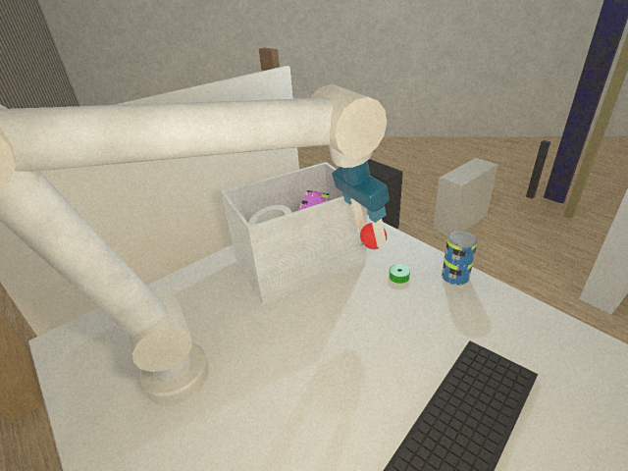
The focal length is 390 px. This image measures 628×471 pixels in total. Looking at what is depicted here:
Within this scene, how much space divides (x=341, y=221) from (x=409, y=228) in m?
1.650

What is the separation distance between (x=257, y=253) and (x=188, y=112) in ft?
1.297

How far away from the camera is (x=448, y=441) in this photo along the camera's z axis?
62.7cm

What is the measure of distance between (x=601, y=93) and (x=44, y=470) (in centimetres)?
319.0

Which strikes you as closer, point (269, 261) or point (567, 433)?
point (567, 433)

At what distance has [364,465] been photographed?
2.034 feet

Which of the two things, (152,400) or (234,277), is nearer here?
(152,400)

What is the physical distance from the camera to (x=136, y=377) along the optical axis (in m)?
0.786

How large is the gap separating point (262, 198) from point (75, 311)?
65.8 centimetres

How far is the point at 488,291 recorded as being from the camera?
0.924m

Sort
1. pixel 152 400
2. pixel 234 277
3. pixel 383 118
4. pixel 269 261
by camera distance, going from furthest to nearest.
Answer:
pixel 234 277 > pixel 269 261 > pixel 152 400 > pixel 383 118

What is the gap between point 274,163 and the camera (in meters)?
1.385

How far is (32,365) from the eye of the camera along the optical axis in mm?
1761

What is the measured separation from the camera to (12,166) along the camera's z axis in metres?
0.439

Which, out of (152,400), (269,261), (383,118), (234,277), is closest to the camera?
(383,118)

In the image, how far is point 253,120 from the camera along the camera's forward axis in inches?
21.72

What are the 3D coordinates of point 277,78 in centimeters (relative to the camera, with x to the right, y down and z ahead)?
(-11.9, -50.9, 125.4)

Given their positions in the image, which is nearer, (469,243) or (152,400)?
(152,400)

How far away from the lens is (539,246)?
2.245m

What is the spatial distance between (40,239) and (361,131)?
47.7 centimetres

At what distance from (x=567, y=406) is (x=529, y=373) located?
7.5 cm

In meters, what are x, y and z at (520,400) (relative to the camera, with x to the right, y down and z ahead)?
(0.361, 0.289, 0.679)

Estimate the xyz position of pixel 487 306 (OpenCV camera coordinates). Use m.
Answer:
(0.395, 0.162, 0.886)
